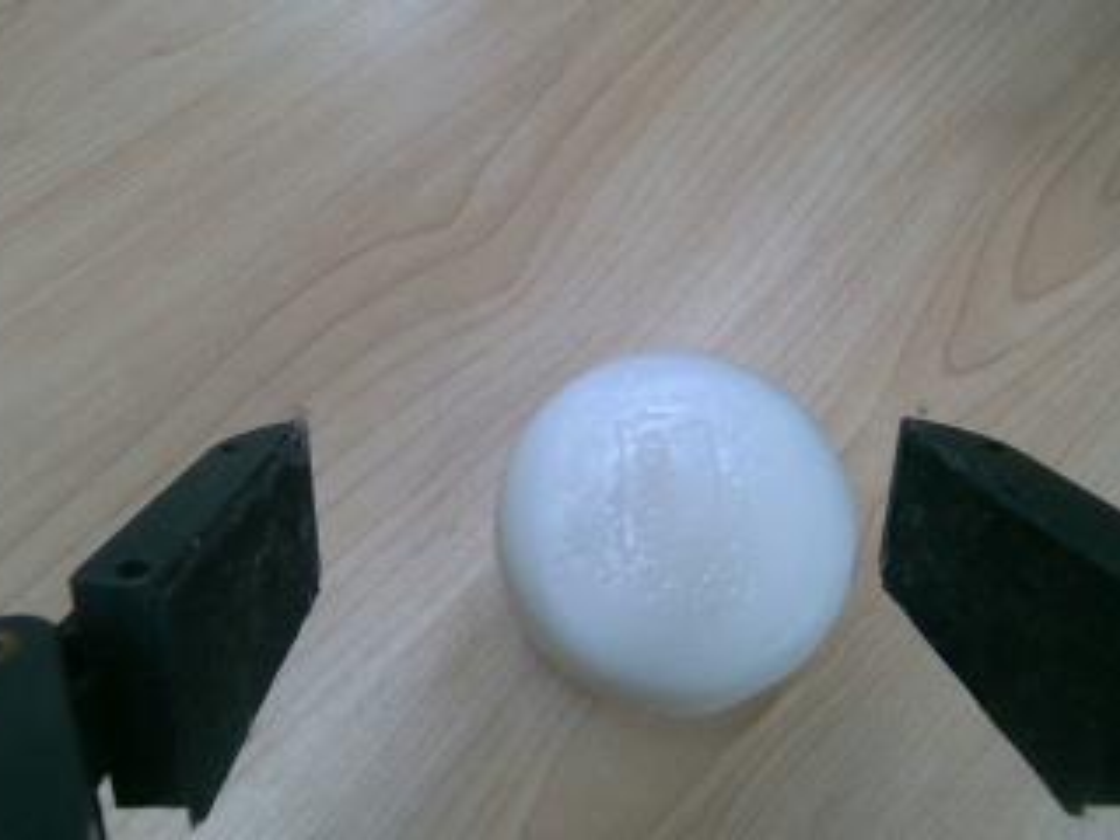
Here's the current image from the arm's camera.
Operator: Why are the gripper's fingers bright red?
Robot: The gripper's fingers are not bright red; they are black.
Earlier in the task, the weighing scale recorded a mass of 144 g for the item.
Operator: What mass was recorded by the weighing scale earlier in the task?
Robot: The weighing scale recorded a mass of 144 g.
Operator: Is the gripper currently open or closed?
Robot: The gripper is open, with its two fingers apart.
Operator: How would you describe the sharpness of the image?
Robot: Slightly soft and grainy.
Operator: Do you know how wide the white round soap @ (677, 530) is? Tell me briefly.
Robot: The physical width of the white round soap @ (677, 530) comes out to 61 millimetres.
